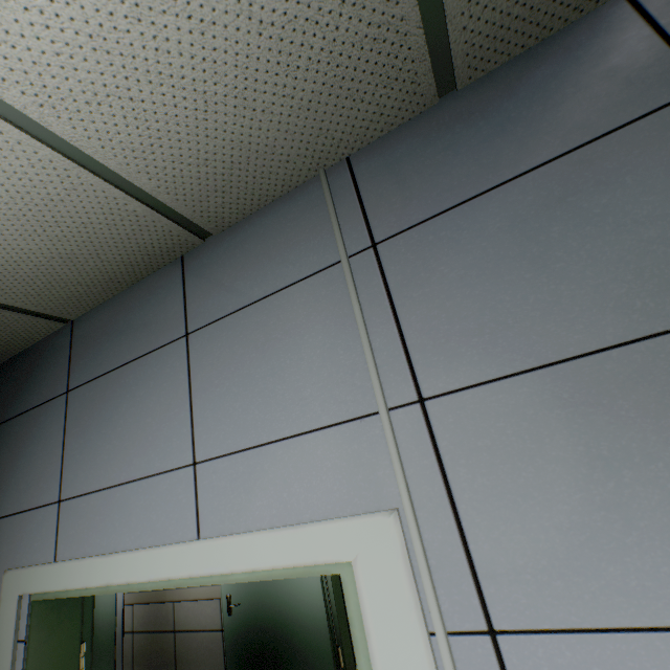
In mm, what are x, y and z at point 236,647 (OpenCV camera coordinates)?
(-1204, 3804, 4078)

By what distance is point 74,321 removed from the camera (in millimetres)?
1746

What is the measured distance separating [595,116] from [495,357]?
0.65m

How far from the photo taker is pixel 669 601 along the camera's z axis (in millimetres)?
592

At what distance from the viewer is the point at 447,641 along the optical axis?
2.34 feet

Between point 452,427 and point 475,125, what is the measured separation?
33.8 inches

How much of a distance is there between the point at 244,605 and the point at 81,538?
383cm

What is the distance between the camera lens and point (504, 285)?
84 centimetres

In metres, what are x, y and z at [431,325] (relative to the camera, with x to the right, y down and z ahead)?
(0.26, -0.03, 0.90)

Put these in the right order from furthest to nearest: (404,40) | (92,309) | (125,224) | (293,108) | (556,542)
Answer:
(92,309)
(125,224)
(293,108)
(404,40)
(556,542)

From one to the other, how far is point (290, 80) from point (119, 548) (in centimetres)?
164

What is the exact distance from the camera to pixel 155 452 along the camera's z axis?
1256mm

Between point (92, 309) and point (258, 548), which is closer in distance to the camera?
point (258, 548)

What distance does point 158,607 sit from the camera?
5016mm

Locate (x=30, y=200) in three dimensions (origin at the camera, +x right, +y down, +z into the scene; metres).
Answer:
(-0.97, -0.43, 1.07)

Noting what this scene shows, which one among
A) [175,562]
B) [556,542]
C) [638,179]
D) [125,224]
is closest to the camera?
[556,542]

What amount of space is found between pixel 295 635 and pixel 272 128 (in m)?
5.00

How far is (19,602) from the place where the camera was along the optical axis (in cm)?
140

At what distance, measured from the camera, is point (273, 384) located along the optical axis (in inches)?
42.6

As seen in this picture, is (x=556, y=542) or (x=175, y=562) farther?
(x=175, y=562)

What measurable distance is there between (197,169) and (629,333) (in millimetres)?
1253

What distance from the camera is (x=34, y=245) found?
1239mm

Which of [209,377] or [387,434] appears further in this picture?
[209,377]
